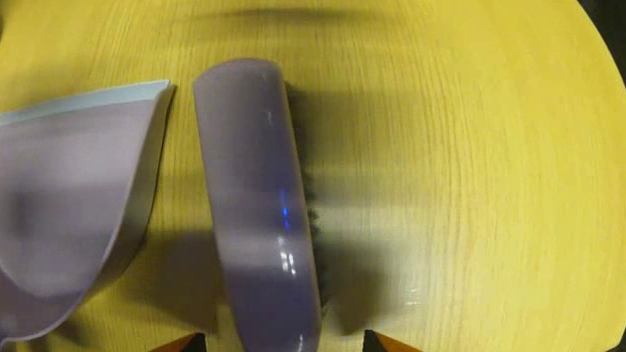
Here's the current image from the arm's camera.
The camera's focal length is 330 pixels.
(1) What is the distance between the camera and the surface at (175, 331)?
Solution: 5.6 inches.
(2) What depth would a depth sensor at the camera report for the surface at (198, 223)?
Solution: 5.8 inches.
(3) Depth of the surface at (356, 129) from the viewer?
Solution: 6.0 inches.
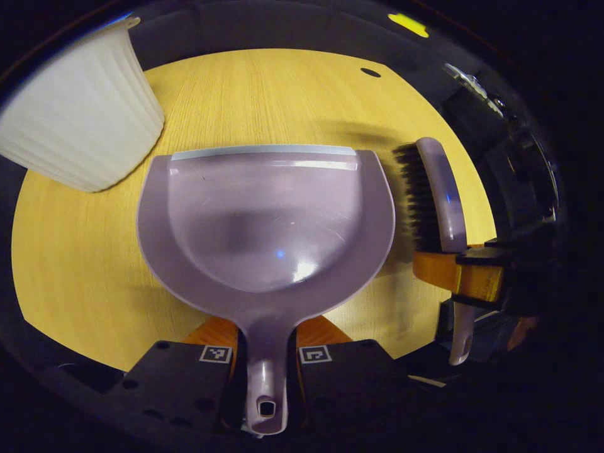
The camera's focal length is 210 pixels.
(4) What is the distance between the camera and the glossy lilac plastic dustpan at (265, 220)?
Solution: 5.5 inches.
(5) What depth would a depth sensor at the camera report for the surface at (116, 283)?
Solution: 4.4 inches.
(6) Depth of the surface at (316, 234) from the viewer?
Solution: 5.7 inches.
